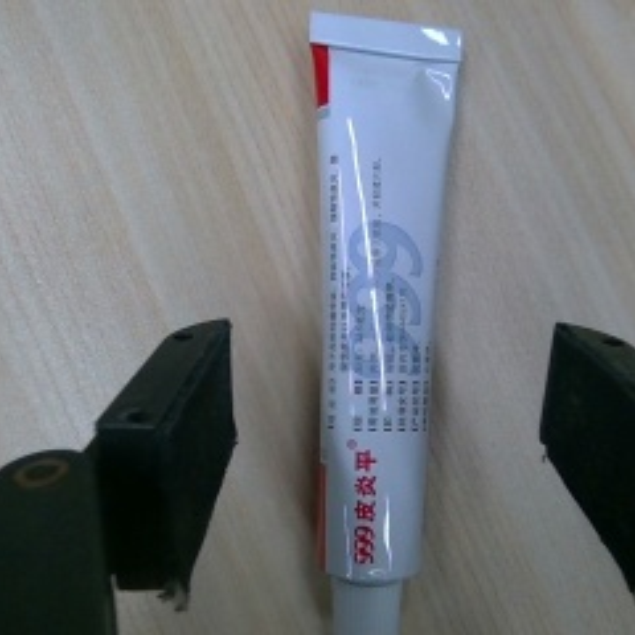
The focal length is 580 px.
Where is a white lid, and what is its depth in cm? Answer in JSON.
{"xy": [366, 604], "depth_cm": 11.5}
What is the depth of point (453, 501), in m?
0.134
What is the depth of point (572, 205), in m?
0.138
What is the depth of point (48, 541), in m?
0.054
